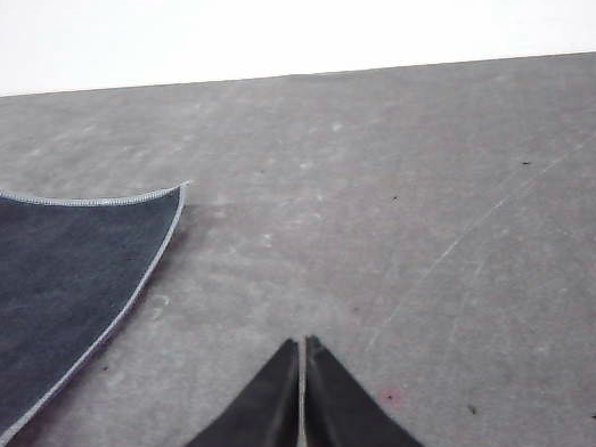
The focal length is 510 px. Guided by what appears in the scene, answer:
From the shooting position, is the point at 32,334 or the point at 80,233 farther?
the point at 80,233

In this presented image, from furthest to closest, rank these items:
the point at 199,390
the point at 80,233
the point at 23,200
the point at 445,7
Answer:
the point at 445,7, the point at 23,200, the point at 80,233, the point at 199,390

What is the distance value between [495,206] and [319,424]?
322mm

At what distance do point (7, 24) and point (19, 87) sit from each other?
94mm

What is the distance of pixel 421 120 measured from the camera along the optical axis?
527 mm

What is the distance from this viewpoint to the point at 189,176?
0.49 meters

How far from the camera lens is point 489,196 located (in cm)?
38.9

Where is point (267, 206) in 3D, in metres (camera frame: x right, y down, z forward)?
(-0.025, -0.014, 0.423)

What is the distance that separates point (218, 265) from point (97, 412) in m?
0.13

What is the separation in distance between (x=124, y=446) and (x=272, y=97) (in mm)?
488

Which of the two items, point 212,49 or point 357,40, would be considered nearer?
point 357,40

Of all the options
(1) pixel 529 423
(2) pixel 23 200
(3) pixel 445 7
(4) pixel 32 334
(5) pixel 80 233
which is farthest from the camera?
(3) pixel 445 7

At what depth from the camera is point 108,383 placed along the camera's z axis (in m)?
0.28

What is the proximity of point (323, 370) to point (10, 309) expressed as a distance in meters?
0.32

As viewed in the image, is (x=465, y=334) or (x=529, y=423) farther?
(x=465, y=334)

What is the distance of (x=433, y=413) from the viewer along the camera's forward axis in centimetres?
23.8

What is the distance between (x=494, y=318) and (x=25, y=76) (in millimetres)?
797

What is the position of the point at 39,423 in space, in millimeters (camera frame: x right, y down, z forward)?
(-133, 103, 265)

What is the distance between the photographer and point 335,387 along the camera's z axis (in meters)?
0.10

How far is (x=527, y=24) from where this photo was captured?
2.081 ft

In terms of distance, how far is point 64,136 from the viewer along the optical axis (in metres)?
0.63

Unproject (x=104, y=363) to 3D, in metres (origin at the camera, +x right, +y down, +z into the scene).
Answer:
(-0.111, 0.080, 0.296)

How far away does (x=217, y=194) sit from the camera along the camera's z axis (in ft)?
1.49
